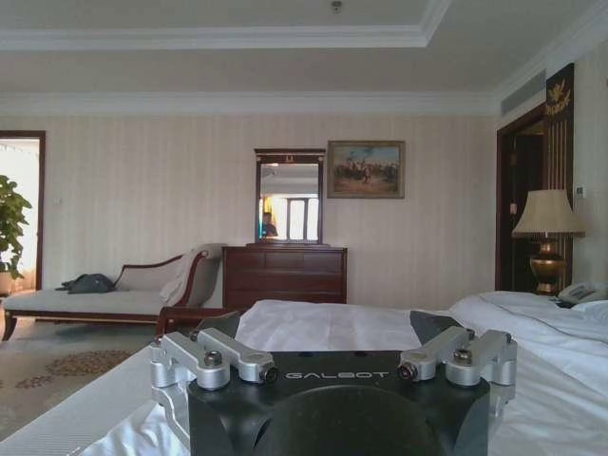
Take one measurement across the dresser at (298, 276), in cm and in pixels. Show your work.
True size ≈ 114.1 cm
Opposite edges: (223, 276), (346, 276)
Size in the image = 346 - 223 = 123 px
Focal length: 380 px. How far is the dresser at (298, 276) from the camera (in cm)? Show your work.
Distance from the camera = focal length · true size / size in the image = 380 · 114.1 / 123 = 352.5 cm
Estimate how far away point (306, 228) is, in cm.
390.9
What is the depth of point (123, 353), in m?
2.987
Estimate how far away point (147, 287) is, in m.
3.859
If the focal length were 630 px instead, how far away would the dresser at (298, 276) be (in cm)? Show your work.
Distance from the camera = focal length · true size / size in the image = 630 · 114.1 / 123 = 584.4 cm
